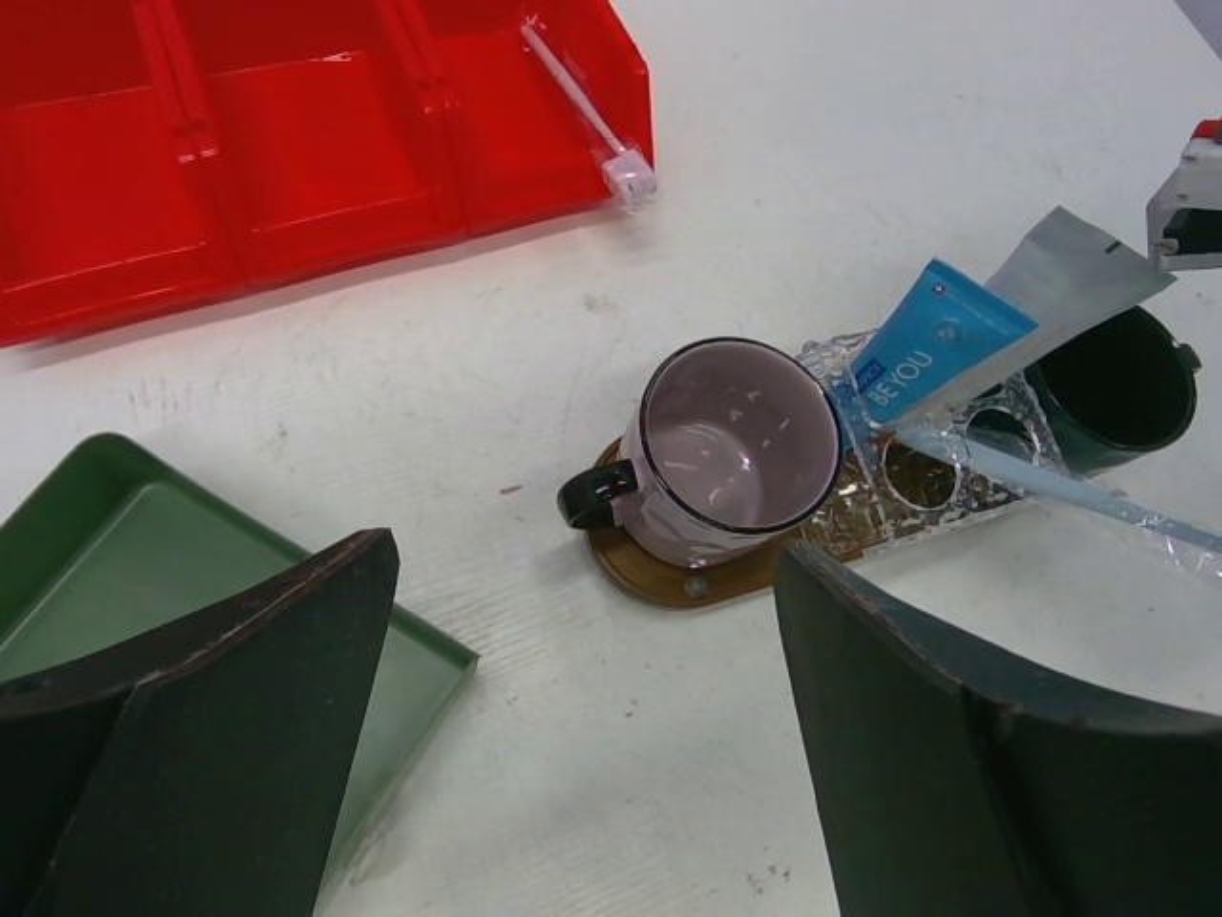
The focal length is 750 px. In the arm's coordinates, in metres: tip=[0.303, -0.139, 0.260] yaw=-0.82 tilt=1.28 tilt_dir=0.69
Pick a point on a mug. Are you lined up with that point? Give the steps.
Mug: at (728, 463)
Going straight down, the gripper lands at: (514, 684)
Offset right in the image ≈ 0.104 m
Offset up in the image ≈ 0.113 m
Image right, in the arm's axes = (cos(yaw), sin(yaw)) = (cos(-0.82), sin(-0.82)) = (0.682, -0.731)
Image up, in the arm's axes = (-sin(yaw), cos(yaw)) = (0.731, 0.682)
Move = offset right × image right + offset up × image up = 0.104 × (0.682, -0.731) + 0.113 × (0.731, 0.682) = (0.154, 0.001) m
Target = tip + move = (0.303, -0.139) + (0.154, 0.001) = (0.457, -0.138) m
Distance to move = √(0.154² + 0.001²) = 0.154 m
Lined up (within 0.02 m)? 0.154 ≥ 0.02, so no
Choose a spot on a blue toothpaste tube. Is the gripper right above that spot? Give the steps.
Blue toothpaste tube: at (948, 325)
Going straight down, the gripper lands at: (514, 684)
Offset right in the image ≈ 0.154 m
Offset up in the image ≈ 0.123 m
Image right, in the arm's axes = (cos(yaw), sin(yaw)) = (cos(-0.82), sin(-0.82)) = (0.682, -0.731)
Image up, in the arm's axes = (-sin(yaw), cos(yaw)) = (0.731, 0.682)
Move = offset right × image right + offset up × image up = 0.154 × (0.682, -0.731) + 0.123 × (0.731, 0.682) = (0.195, -0.029) m
Target = tip + move = (0.303, -0.139) + (0.195, -0.029) = (0.498, -0.168) m
Distance to move = √(0.195² + (-0.029)²) = 0.197 m
Lined up (within 0.02 m)? 0.197 ≥ 0.02, so no
